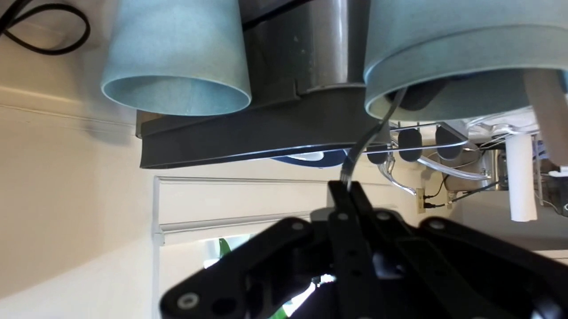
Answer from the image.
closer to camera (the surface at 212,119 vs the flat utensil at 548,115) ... flat utensil at 548,115
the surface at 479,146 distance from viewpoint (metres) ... 1.228
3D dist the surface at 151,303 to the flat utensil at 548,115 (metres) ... 0.518
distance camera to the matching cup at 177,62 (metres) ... 0.165
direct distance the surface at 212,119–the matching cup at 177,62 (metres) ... 0.124
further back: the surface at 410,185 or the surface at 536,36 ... surface at 410,185
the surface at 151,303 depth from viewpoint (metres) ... 0.484
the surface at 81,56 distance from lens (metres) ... 0.376
